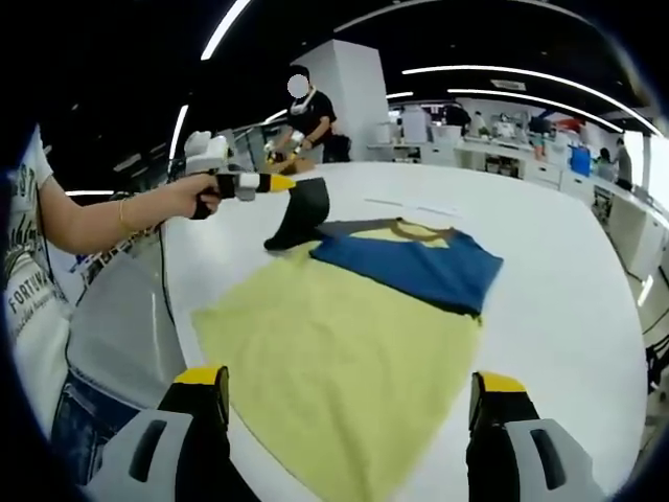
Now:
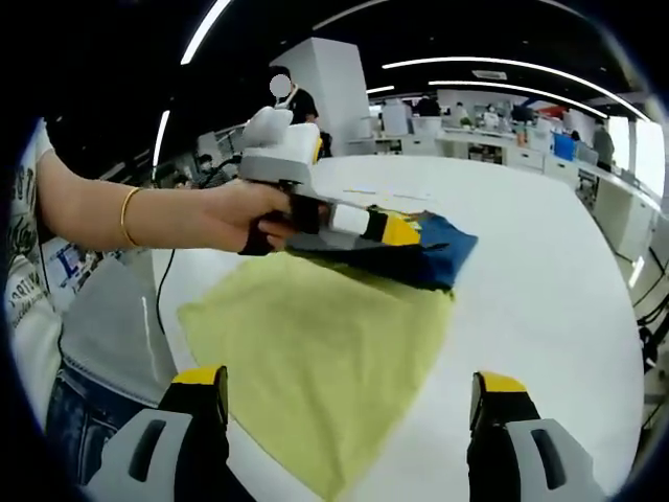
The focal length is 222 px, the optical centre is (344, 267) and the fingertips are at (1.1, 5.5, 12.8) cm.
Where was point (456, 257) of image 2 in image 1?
[483, 280]
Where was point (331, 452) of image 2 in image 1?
[360, 475]
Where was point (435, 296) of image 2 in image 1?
[463, 320]
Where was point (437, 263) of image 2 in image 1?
[464, 285]
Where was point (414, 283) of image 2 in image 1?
[441, 305]
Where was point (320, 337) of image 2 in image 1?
[343, 353]
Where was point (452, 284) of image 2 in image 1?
[479, 310]
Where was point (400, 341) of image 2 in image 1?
[428, 364]
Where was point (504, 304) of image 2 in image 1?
[527, 331]
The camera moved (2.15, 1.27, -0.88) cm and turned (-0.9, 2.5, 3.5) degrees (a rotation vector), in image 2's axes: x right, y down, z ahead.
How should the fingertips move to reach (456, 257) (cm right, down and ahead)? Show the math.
Same point in image 1: (483, 280)
Lens distortion: too large to triangulate
Depth by eye ≈ 27.3 cm
Right of the camera ≈ 15.0 cm
Down from the camera ≈ -1.3 cm
From the fingertips = (right, down, depth) − fingertips = (15.0, -1.3, 27.3) − (1.1, 5.5, 12.8) = (13.9, -6.8, 14.5) cm
Between the fingers? no
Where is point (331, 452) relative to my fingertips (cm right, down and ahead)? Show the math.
Same point in image 1: (360, 475)
Lens distortion: too large to triangulate
Depth by eye ≈ 12.5 cm
Right of the camera ≈ -1.0 cm
Down from the camera ≈ 14.0 cm
From the fingertips = (right, down, depth) − fingertips = (-1.0, 14.0, 12.5) − (1.1, 5.5, 12.8) = (-2.1, 8.5, -0.3) cm
Between the fingers? no
